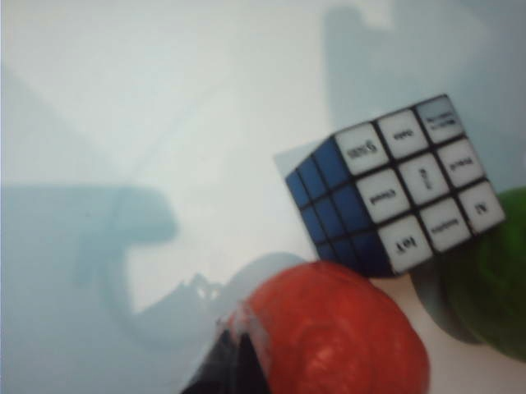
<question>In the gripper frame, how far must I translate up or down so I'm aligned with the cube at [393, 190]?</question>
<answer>Up: 1.6 centimetres.</answer>
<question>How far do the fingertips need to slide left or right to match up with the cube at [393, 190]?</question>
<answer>Right: 5.3 centimetres.</answer>
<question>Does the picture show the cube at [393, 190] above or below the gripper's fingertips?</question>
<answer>Above.</answer>
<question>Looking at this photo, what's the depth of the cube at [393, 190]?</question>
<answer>Roughly 13.5 centimetres.</answer>
